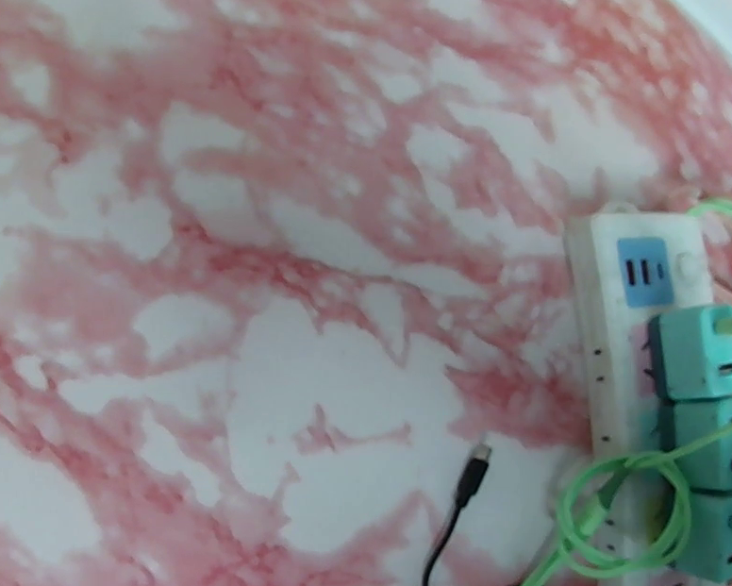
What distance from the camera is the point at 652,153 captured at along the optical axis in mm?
361

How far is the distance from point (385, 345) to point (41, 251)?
0.149m

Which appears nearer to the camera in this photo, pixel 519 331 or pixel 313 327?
pixel 313 327

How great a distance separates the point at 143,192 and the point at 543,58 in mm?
238

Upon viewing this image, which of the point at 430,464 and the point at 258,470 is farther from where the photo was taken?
the point at 430,464

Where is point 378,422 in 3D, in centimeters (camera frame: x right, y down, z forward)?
(0.6, 5.4, 26.6)

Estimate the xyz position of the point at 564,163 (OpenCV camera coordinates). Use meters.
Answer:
(0.109, -0.071, 0.331)

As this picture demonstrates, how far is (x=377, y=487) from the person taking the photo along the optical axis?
26.1 cm

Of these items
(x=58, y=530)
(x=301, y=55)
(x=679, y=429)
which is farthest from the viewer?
(x=301, y=55)

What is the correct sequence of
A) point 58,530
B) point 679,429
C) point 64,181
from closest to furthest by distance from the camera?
point 58,530 < point 64,181 < point 679,429

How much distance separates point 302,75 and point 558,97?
0.150m

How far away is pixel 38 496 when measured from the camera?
8.37 inches

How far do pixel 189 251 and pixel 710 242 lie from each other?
321 mm

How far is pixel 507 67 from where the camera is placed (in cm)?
33.1

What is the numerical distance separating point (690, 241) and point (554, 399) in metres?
0.118

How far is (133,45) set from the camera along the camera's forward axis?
0.856ft

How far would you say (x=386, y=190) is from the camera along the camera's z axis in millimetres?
289

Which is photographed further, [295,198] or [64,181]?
[295,198]

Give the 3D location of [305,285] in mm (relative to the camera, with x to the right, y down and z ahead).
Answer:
(-25, -3, 267)

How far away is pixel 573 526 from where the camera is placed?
26.2 cm

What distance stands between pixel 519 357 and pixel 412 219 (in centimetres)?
8.2

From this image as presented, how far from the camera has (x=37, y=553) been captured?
0.207 metres

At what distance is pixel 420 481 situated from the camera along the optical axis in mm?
268
